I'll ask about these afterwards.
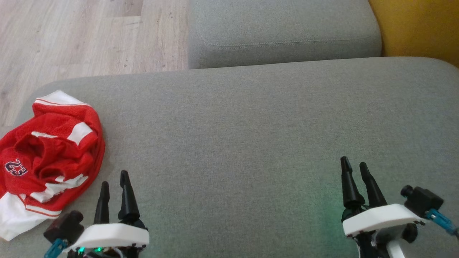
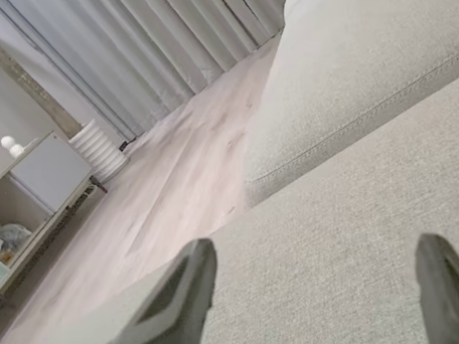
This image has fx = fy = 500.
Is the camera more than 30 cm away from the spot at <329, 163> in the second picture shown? yes
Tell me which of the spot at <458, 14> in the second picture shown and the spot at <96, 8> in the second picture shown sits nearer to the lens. spot at <458, 14> in the second picture shown
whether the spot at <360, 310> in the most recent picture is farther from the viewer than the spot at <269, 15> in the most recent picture no
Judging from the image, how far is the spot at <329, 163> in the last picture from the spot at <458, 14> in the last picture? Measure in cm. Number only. 28.4
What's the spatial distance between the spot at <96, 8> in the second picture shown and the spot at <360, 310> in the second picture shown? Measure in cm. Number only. 400.7
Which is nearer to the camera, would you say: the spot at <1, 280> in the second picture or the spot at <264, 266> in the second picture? spot at <264, 266> in the second picture
